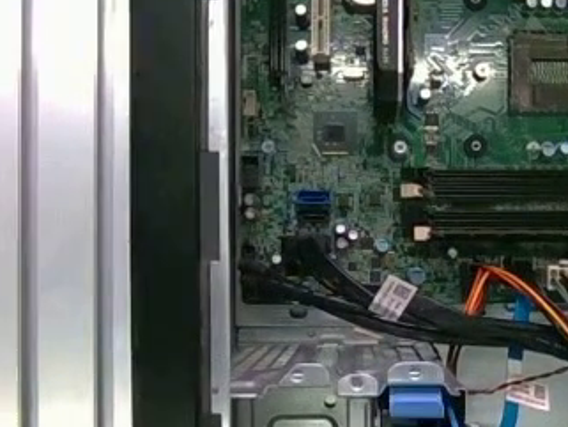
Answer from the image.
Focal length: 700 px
[request] Range to the green motherboard at (522, 71)? Measure in millimetres.
[reply] 357 millimetres
[request] Camera-to-surface at (39, 93) range? Measure in millimetres.
[reply] 403 millimetres
[request] Distance of the surface at (303, 54) from the lens? Measure in millimetres.
[reply] 367 millimetres
[request] The green motherboard at (522, 71) and the surface at (374, 247): distance? Measure in millimetres.
[reply] 119 millimetres
